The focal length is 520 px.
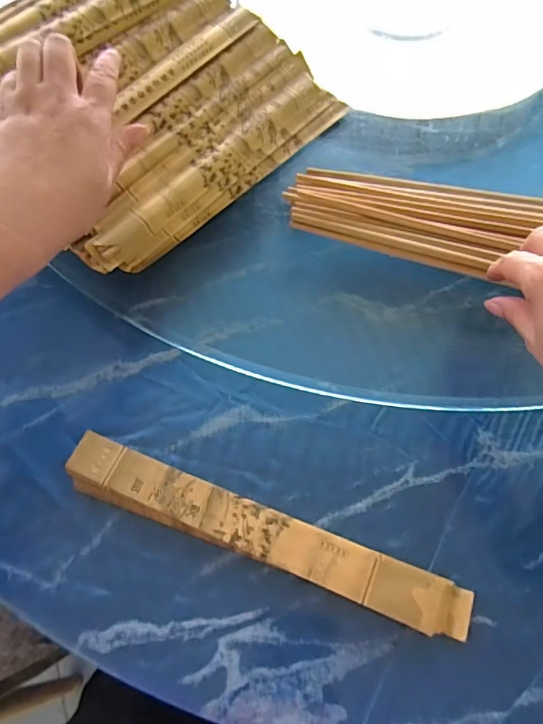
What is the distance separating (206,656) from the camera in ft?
1.080

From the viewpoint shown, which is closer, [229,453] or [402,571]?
[402,571]

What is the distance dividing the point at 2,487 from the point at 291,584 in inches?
8.62

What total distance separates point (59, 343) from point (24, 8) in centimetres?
26.5

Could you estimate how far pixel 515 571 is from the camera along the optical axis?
13.79 inches

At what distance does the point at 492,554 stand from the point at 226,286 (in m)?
0.285

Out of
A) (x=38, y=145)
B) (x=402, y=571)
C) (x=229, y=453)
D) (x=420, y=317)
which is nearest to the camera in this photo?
(x=38, y=145)

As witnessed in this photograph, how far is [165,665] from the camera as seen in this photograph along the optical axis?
328 mm

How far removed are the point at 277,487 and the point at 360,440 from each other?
7.3cm

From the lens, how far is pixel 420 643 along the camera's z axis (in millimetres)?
330

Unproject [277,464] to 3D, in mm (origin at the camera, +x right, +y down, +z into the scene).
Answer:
(4, 75, 384)

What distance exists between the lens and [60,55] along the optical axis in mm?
323

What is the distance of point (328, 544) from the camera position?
0.343m

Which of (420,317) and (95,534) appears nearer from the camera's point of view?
(95,534)

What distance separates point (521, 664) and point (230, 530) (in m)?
0.200

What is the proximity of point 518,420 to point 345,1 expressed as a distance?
1.187 meters

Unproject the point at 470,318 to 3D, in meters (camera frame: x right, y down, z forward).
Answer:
(0.165, -0.036, 0.430)

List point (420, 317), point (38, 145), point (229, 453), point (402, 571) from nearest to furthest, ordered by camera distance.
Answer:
point (38, 145)
point (402, 571)
point (229, 453)
point (420, 317)

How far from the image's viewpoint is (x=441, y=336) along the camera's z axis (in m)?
0.424

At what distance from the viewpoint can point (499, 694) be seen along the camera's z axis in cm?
31.8

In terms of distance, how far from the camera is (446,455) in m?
0.385

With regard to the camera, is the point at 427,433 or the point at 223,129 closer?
the point at 427,433

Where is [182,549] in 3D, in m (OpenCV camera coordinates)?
(-0.061, 0.128, 0.356)
